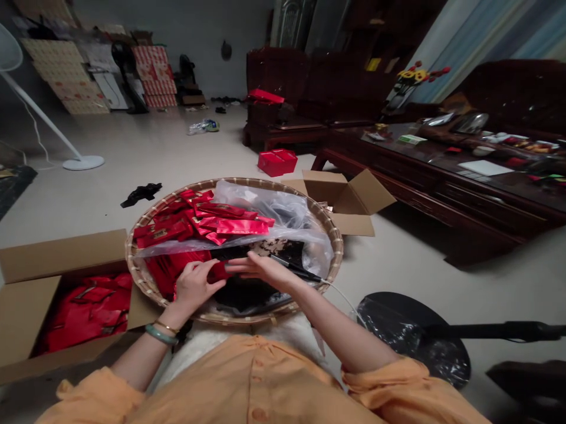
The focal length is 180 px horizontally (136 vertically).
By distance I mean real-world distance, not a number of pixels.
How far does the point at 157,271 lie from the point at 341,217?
868mm

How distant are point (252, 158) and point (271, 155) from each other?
1.296ft

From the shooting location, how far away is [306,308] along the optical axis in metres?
0.340

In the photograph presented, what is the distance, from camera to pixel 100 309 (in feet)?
1.726

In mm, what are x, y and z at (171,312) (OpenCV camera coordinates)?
(-213, 259, 322)

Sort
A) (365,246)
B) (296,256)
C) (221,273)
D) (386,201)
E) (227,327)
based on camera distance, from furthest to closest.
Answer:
(365,246) → (386,201) → (296,256) → (227,327) → (221,273)

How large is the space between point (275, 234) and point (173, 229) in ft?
1.002

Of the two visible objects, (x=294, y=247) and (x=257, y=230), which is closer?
(x=257, y=230)

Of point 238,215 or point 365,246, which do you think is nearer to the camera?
point 238,215

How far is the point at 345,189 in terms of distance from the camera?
1298 millimetres

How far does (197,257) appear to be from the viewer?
50.1 cm

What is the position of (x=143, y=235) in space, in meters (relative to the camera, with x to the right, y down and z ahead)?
(-0.445, 0.103, 0.518)

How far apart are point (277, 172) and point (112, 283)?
1.554 m

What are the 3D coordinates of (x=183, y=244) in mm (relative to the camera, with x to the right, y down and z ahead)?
(-288, 127, 489)

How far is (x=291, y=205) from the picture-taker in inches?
26.82

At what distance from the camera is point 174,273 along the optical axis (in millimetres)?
441

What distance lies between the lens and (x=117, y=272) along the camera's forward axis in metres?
0.625

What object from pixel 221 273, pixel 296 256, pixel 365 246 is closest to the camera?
pixel 221 273

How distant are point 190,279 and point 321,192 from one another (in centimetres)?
137.6

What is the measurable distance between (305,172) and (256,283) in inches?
40.68

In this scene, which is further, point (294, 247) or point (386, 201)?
point (386, 201)

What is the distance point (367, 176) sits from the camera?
45.70 inches

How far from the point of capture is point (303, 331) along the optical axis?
0.485m
